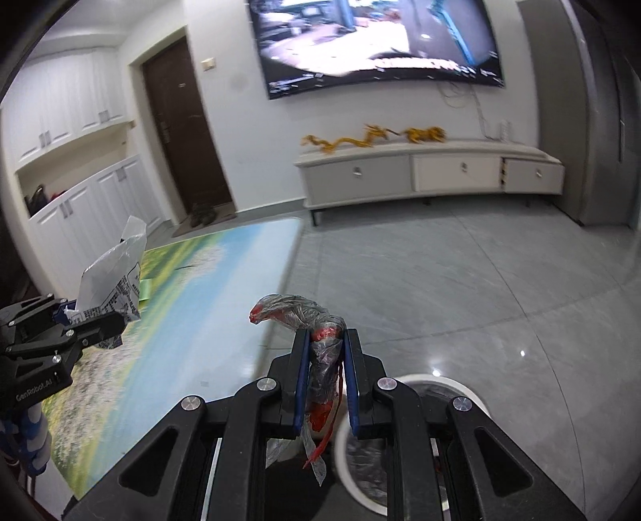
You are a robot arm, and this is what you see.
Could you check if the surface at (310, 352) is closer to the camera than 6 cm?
nope
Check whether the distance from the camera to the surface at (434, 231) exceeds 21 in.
yep
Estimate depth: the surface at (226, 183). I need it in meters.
2.234 m
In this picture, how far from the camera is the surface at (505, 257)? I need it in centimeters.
92.8 cm
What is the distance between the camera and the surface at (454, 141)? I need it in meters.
1.218 m
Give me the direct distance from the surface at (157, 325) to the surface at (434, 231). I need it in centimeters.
124.9 cm
